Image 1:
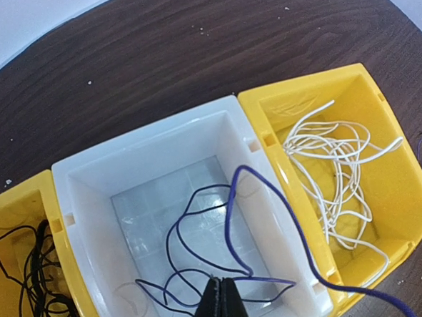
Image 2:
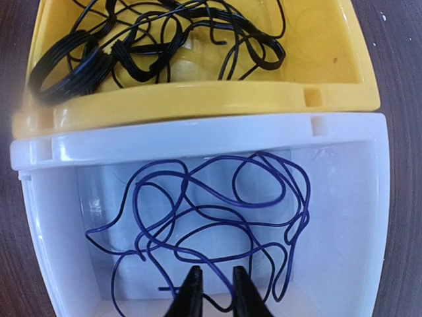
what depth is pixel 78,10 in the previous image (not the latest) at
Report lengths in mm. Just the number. 272
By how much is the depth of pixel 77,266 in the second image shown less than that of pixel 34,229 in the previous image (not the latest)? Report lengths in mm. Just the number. 39
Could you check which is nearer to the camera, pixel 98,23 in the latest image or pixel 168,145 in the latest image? pixel 168,145 in the latest image
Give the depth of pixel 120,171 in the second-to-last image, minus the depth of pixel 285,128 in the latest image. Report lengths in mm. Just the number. 86
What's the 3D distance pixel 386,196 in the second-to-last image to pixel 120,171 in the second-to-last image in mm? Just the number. 220
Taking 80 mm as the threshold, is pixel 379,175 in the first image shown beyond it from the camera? Yes.
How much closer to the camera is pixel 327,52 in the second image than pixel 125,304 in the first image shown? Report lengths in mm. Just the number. 31
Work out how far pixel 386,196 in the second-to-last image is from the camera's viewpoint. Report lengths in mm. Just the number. 174
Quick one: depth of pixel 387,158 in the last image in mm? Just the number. 70
